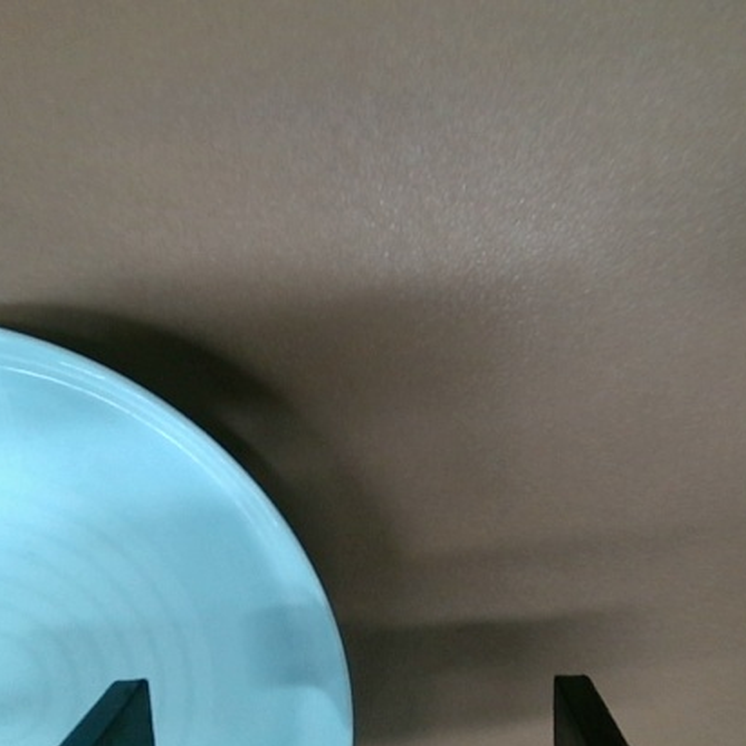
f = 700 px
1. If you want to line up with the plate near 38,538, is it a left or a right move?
left
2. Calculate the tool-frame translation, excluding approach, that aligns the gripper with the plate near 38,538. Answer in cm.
left 7.5 centimeters / up 3.5 centimeters
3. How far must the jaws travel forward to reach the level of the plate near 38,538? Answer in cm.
0.7 centimeters
